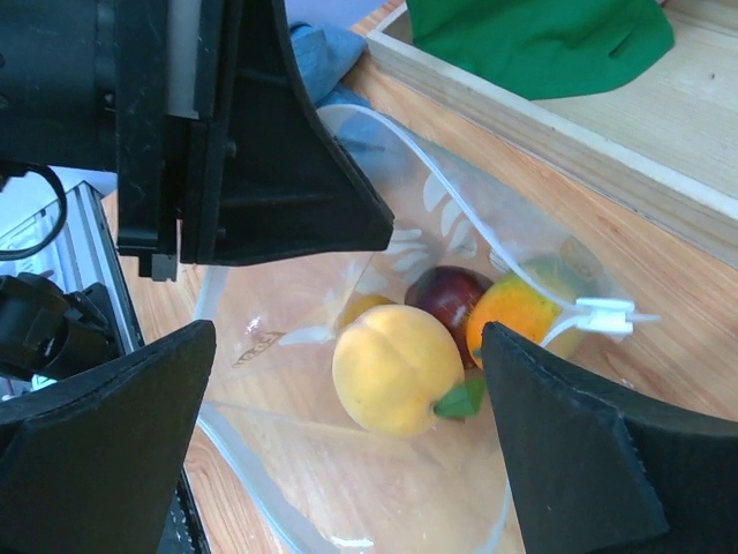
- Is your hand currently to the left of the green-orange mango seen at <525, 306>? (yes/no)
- yes
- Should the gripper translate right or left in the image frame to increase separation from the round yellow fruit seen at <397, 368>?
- left
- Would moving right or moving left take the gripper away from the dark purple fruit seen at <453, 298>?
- left
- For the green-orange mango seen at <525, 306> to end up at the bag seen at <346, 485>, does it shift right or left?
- left
